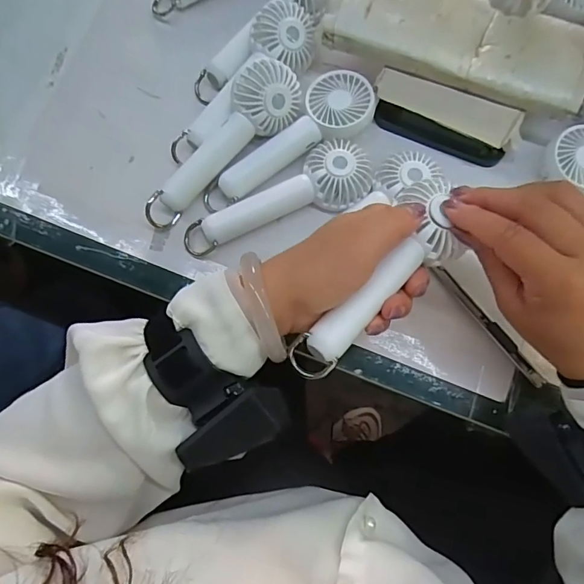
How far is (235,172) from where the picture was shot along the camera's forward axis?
0.37m

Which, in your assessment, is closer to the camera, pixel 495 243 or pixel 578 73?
pixel 495 243

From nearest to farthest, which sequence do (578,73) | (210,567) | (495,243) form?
(210,567) < (495,243) < (578,73)

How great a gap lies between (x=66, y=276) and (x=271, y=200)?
82.1 cm

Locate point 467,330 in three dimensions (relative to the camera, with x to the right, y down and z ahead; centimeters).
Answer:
(14.3, 3.1, 36.8)

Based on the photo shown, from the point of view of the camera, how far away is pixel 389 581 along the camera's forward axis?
23.5cm

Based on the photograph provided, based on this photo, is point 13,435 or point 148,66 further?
point 148,66

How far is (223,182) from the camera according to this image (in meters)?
0.37

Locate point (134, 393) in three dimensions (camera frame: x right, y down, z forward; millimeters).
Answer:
(-90, 57, 257)

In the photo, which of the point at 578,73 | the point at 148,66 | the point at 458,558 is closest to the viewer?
the point at 578,73

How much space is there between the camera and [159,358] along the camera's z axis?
0.864 feet

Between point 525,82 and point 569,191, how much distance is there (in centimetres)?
15.3

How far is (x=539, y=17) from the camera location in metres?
0.37

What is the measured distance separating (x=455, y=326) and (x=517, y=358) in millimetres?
51

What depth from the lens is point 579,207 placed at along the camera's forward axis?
0.824 feet

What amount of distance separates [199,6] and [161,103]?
0.351 ft

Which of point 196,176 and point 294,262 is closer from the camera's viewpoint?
point 294,262

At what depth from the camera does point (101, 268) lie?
0.37 metres

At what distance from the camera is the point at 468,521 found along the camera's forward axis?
0.61m

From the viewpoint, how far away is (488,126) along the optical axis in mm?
376

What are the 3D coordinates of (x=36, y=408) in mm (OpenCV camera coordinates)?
(-151, 69, 267)

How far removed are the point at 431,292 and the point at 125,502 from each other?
0.902ft

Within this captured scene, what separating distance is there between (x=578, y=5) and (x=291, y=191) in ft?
0.93
